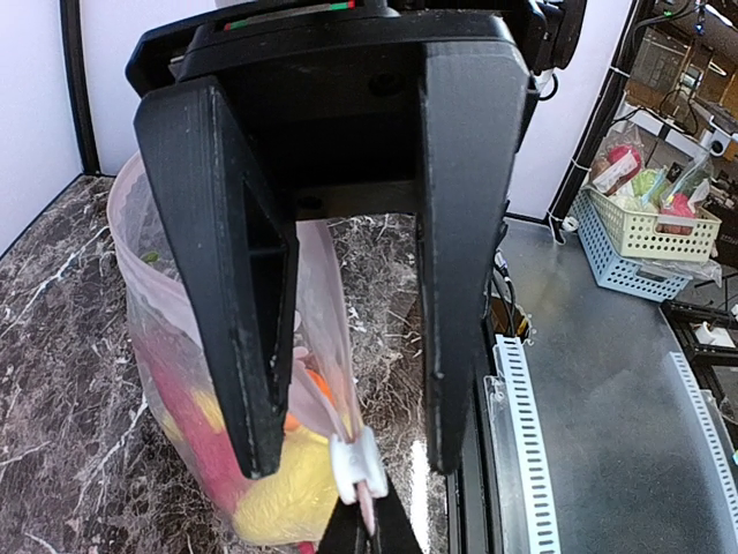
1. Could you tell me how far apart pixel <645, 491> and pixel <173, 456> really are?
0.556 metres
2. How far is pixel <178, 488> from where the picture was taken?
0.314 metres
3. Compare the depth of pixel <518, 312> and pixel <173, 456>. Which is farther?
pixel <518, 312>
4. I'm trying to figure out if pixel <645, 491> or pixel <123, 96> is closer to the camera. Which?
pixel <645, 491>
